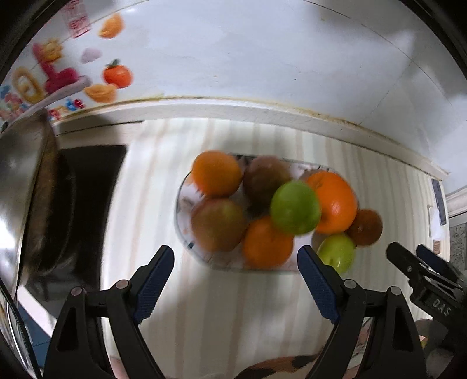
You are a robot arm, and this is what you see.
width of the green apple at pixel [295, 207], in m? Roughly is fine. Answer: 0.05 m
Say the depth of the patterned plate at pixel [182, 221]. [m] Roughly is fine. Answer: 0.22 m
How far off is the green apple at pixel [295, 207] from the patterned plate at pixel [182, 221], in m? Roughly is fine. Answer: 0.14 m
